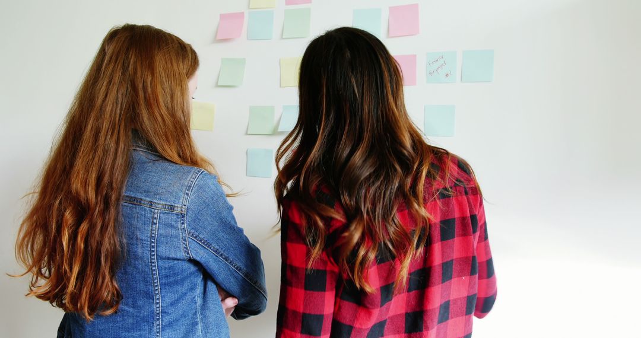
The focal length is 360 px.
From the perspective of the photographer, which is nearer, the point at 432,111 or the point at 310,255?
the point at 310,255

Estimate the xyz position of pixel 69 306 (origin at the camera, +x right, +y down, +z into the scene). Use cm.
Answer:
(-50, 27, 72)

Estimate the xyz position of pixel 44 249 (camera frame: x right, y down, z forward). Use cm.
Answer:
(-55, 16, 72)

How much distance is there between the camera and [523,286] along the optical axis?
106 centimetres

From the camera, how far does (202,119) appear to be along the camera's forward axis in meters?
1.32

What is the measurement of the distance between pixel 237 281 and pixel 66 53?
1.29m

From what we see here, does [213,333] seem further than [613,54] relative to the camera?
No

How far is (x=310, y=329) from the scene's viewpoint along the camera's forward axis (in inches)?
25.8

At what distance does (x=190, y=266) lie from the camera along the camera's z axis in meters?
0.75

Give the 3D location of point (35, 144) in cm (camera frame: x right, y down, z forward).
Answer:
(-119, -10, 151)

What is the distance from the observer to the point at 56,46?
147 cm

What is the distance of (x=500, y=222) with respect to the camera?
106cm

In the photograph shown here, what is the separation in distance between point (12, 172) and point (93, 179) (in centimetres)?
123

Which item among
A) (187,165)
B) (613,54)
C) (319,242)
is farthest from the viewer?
(613,54)

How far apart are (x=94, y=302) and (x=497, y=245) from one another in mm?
1023

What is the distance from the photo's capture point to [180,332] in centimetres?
76

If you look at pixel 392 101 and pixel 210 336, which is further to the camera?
pixel 210 336

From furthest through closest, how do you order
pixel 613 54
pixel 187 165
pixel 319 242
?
pixel 613 54, pixel 187 165, pixel 319 242

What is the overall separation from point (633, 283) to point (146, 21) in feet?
5.86

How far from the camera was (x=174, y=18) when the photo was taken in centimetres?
134

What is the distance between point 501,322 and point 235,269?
823 mm

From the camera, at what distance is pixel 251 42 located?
4.12 feet

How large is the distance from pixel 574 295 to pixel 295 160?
0.91m
